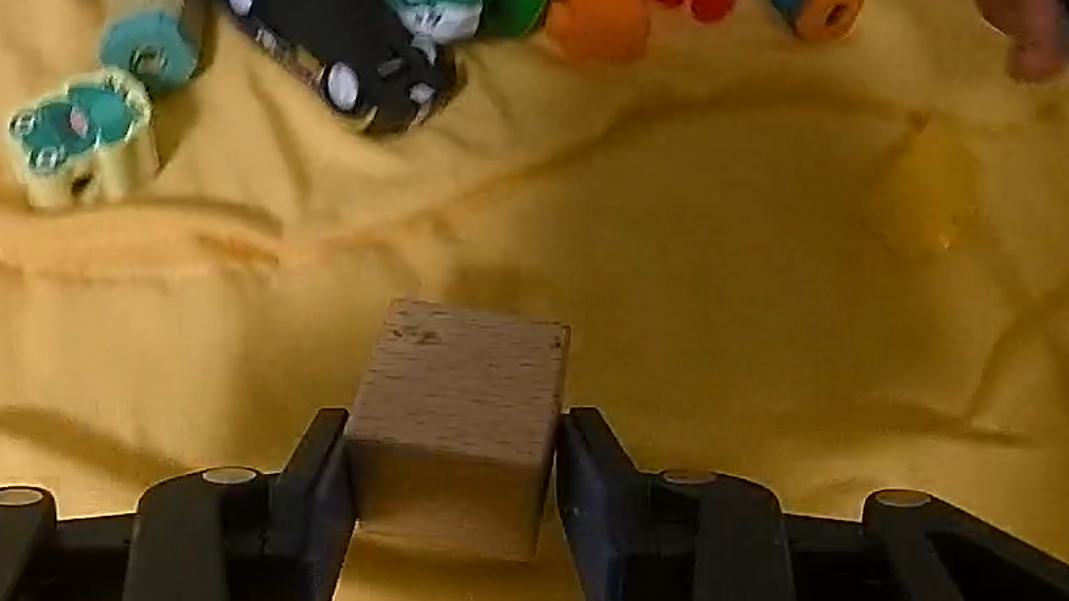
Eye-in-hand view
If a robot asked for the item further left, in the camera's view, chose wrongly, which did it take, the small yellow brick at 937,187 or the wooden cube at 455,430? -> the small yellow brick
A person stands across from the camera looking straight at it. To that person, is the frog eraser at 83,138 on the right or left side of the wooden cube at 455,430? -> right
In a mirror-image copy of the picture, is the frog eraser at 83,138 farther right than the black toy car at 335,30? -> yes
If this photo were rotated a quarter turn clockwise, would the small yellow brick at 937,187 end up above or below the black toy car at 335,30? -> below
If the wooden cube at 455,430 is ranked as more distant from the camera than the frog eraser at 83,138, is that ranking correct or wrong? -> wrong
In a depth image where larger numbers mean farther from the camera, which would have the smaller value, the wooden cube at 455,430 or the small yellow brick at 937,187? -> the wooden cube
